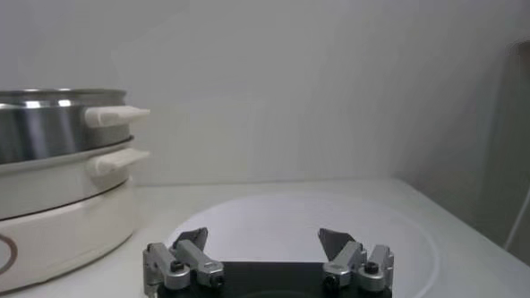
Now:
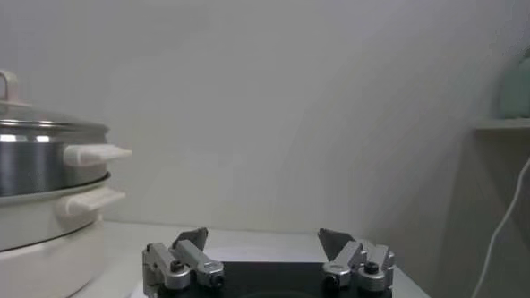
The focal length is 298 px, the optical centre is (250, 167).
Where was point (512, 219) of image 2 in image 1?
out of view
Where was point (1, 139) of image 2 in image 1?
[27, 105]
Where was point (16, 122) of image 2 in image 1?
[39, 89]
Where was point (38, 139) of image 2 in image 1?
[60, 103]
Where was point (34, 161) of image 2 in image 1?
[60, 125]
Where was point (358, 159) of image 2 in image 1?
[385, 98]
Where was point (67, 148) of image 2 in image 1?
[87, 110]
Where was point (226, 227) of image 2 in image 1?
[254, 182]
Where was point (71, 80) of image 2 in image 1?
[87, 53]
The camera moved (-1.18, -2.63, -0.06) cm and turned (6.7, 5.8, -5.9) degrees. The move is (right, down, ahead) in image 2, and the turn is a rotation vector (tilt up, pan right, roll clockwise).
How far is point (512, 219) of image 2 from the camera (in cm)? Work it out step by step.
Same point in image 1: out of view, so can't triangulate
Estimated depth: about 64.7 cm
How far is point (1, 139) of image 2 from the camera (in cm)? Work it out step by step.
Same point in image 1: (27, 105)
Lens distortion: small
Corrected for the turn = (27, 105) rotated by (-6.7, -5.8, 5.9) degrees = (-12, 112)
Disparity in y = 112 - 139 = -27 px
Pixels from centre = 112 - 167 = -55 px
Depth = (focal length * move down - pixels from centre * move ahead) / disparity = (298 * (-2.63) - (-55) * (-0.06)) / (-27) = (-783.74 - 3.3) / (-27) = -787.04 / (-27) = 29.1 cm
